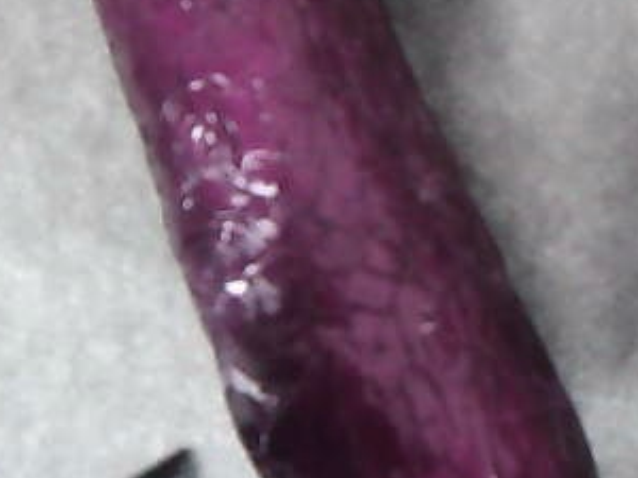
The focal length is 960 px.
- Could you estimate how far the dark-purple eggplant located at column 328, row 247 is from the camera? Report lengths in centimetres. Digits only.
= 12.0
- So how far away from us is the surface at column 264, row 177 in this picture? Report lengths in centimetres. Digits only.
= 12.1
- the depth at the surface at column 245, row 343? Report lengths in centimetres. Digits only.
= 12.5
